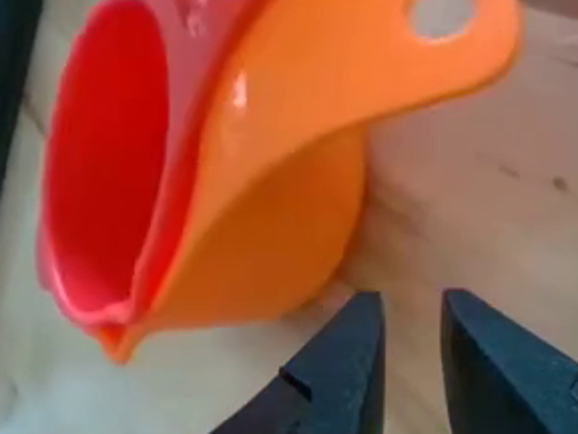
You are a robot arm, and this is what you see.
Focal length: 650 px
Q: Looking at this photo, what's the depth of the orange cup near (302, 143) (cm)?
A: 10.9
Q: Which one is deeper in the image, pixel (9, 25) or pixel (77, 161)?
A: pixel (9, 25)
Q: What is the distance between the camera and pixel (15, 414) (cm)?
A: 38.3
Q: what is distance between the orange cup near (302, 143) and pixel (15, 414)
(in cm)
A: 33.7
